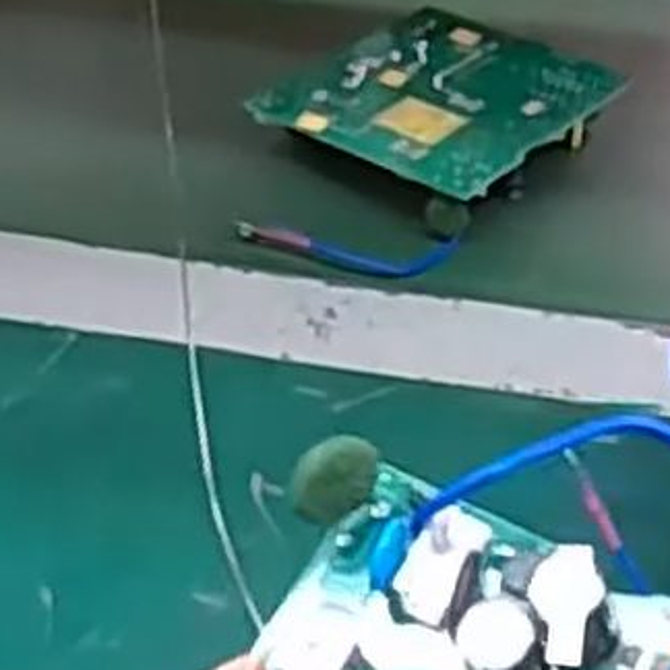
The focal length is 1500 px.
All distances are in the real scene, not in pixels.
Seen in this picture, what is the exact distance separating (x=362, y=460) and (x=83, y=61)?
54.8 cm

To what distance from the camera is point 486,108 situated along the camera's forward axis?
2.032 ft

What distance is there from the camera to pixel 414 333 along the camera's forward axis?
1.780 feet

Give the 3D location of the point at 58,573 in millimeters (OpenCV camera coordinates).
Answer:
(-82, 71, 464)

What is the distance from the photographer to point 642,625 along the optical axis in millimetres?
254

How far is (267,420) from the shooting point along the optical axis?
50.4 cm

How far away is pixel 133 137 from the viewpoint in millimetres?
765

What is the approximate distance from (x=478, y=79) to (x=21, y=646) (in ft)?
1.027

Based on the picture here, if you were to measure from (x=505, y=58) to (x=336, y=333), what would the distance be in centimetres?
17.8

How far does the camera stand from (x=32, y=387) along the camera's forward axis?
52.2 cm

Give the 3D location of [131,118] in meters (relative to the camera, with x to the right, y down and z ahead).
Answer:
(-0.104, -0.111, 0.770)

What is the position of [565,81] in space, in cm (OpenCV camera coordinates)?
(10.0, -10.9, 64.0)

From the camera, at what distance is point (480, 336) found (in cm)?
54.0

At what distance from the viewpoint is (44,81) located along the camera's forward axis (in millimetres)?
762

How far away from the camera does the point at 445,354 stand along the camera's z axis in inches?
20.98
